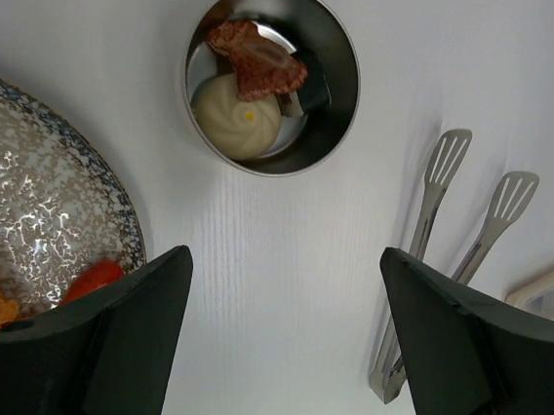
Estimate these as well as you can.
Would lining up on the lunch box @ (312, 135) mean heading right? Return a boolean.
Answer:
true
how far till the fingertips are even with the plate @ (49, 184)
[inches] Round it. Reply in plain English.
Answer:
Measured along the approach axis, the fingertips are short of the plate @ (49, 184) by 3 in.
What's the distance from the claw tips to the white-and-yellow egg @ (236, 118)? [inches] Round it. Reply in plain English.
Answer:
Straight-line range from the fingertips to the white-and-yellow egg @ (236, 118): 5 in.
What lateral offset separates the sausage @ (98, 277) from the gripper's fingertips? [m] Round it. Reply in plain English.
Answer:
The side-to-side move that centers the gripper on the sausage @ (98, 277) is 0.12 m left.
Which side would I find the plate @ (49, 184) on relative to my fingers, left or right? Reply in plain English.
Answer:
Relative to the end effector, the plate @ (49, 184) falls on the left.
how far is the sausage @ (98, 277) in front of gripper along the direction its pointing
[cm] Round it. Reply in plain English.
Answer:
Counting only the direction the gripper points, the sausage @ (98, 277) is ahead of the jaw tips by 4 cm.
